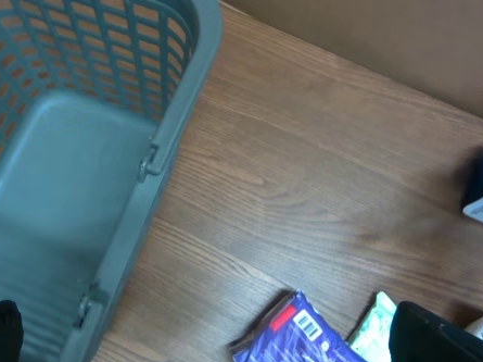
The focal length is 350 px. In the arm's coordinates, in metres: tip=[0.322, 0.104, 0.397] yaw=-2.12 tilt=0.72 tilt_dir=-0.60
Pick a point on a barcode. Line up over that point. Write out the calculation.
Barcode: at (303, 320)
Going straight down, the gripper lands at: (186, 297)
Gap right in the picture ≈ 0.140 m
Gap up in the picture ≈ -0.024 m
Picture right, in the arm's axes = (cos(yaw), sin(yaw)) = (cos(-2.12), sin(-2.12)) = (-0.522, -0.853)
Picture up, in the arm's axes = (-sin(yaw), cos(yaw)) = (0.853, -0.522)
Move = gap right × picture right + gap up × picture up = 0.140 × (-0.522, -0.853) + (-0.024) × (0.853, -0.522) = (-0.094, -0.107) m
Goal = tip + move = (0.322, 0.104) + (-0.094, -0.107) = (0.228, -0.003) m
Length of the move = √((-0.094)² + (-0.107)²) = 0.142 m
Lined up already (within 0.02 m)? 0.142 ≥ 0.02, so no
